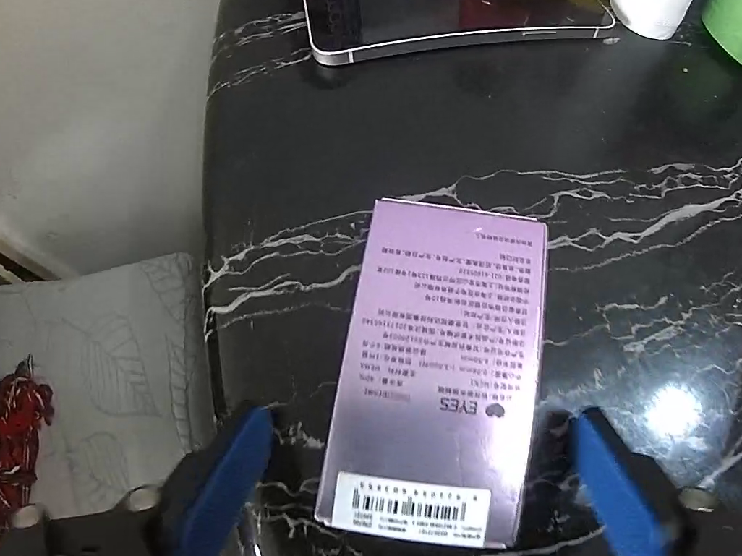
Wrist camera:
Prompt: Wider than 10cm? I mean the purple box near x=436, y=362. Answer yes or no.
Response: No

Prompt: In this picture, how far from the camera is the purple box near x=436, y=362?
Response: About 10.9cm

